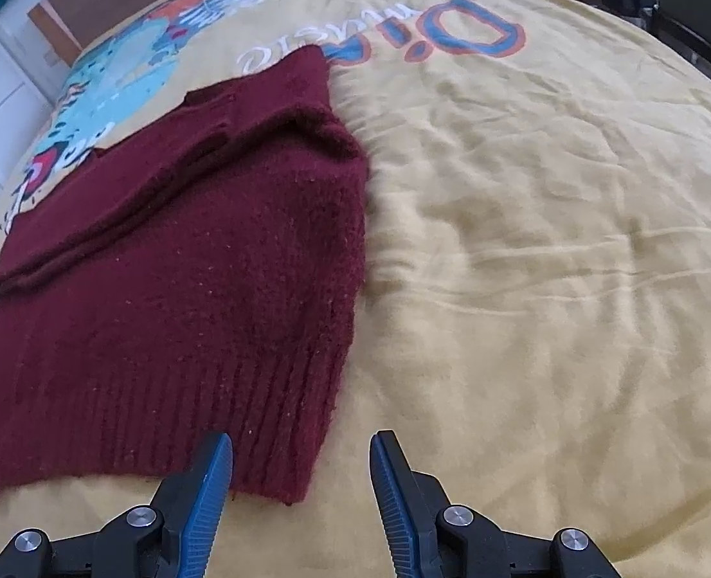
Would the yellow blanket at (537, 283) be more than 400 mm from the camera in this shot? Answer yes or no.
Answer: No.
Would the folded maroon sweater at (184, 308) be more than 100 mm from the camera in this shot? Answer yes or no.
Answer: Yes.
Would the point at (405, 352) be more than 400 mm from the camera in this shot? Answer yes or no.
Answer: No.
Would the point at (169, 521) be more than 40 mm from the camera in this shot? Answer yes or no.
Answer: Yes.
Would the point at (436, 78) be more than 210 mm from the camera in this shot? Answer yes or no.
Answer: Yes.
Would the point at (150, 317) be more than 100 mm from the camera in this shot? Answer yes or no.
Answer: Yes.
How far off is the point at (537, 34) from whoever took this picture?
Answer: It's about 354 mm away.
